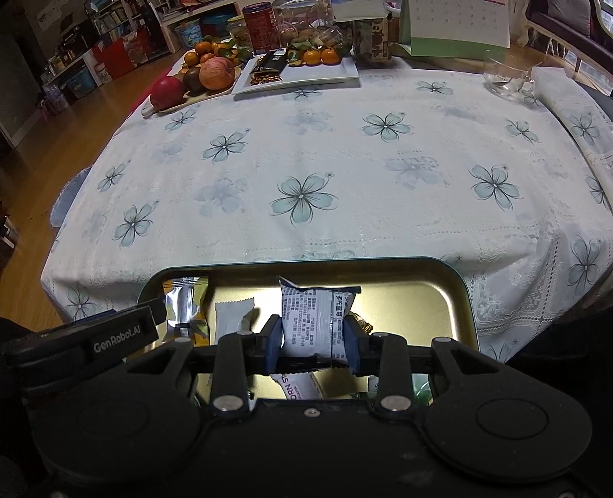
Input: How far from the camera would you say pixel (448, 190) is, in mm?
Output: Pixel (448, 190) sits about 315 millimetres away.
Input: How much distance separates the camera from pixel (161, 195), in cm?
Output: About 37.9 centimetres.
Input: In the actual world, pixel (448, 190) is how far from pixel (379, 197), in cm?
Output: Somewhere around 8.8 centimetres.
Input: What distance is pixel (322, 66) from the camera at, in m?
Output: Close to 0.532 metres.
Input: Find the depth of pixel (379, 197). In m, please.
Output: Its depth is about 0.320 metres.
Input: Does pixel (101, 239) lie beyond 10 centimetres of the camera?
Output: Yep.
